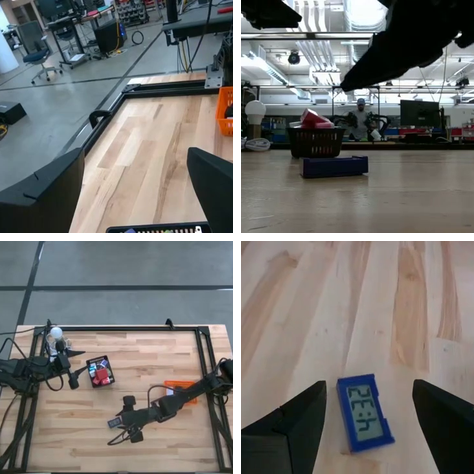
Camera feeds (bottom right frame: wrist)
Question: How far apart are the jaw tips and the grey digit display at <366, 419>? Give it in millimeters.
Answer: 73 millimeters.

